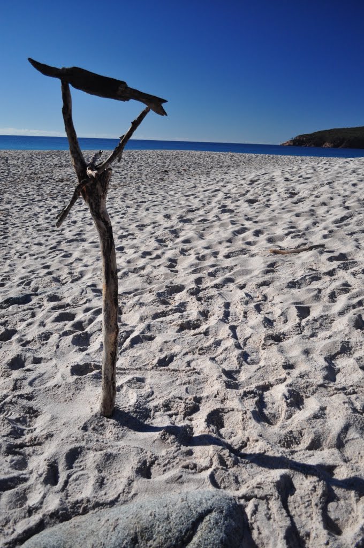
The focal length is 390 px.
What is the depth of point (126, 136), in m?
2.125
